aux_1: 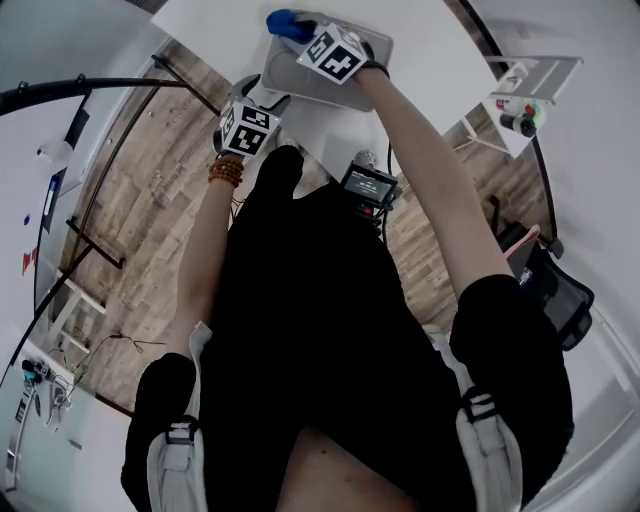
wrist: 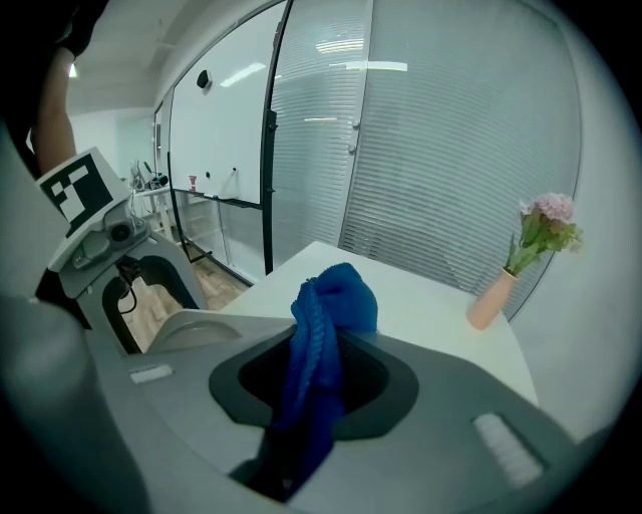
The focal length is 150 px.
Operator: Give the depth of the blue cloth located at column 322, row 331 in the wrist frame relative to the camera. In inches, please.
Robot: 3.3 inches
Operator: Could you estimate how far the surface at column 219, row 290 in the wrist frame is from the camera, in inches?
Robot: 46.4 inches
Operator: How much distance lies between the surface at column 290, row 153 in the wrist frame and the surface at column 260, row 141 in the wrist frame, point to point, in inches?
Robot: 13.1 inches
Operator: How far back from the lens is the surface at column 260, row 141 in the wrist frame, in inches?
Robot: 16.0 inches
